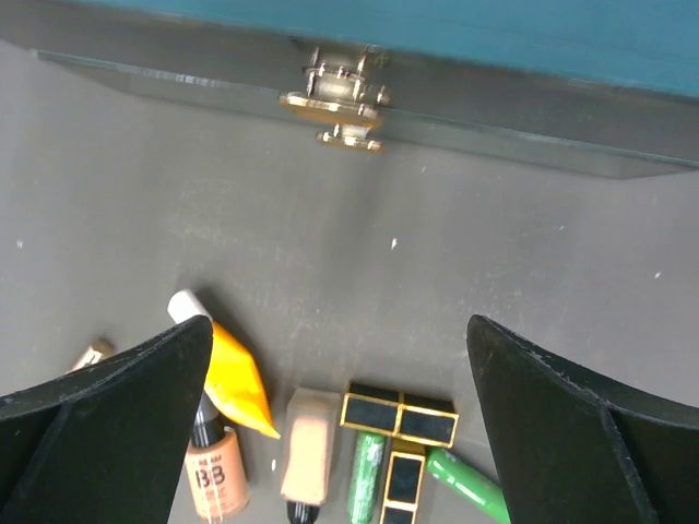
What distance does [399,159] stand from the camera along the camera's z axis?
28.0 centimetres

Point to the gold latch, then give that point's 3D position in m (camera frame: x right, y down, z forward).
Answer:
(344, 104), at (-0.002, -0.058, 0.152)

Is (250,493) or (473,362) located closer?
(473,362)

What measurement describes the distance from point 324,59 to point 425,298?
18.4cm

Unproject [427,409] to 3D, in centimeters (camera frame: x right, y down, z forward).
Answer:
(5.1, 9.4, 27.9)

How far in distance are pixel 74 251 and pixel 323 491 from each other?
0.248m

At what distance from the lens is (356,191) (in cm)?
28.6

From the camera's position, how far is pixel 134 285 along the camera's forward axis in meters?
0.311

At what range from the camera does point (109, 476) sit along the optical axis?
0.275 feet

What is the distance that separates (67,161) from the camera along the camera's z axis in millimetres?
305

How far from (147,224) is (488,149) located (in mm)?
239

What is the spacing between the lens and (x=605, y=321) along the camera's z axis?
279 millimetres

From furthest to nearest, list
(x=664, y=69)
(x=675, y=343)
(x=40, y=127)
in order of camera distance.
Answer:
(x=40, y=127) > (x=675, y=343) > (x=664, y=69)

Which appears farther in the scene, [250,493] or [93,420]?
[250,493]

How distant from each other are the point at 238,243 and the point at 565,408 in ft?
0.821

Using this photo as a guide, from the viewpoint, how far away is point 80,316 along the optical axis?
1.047 feet

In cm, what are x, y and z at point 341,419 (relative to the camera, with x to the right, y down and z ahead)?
(-0.5, 10.3, 28.5)

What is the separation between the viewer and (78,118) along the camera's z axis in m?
0.300
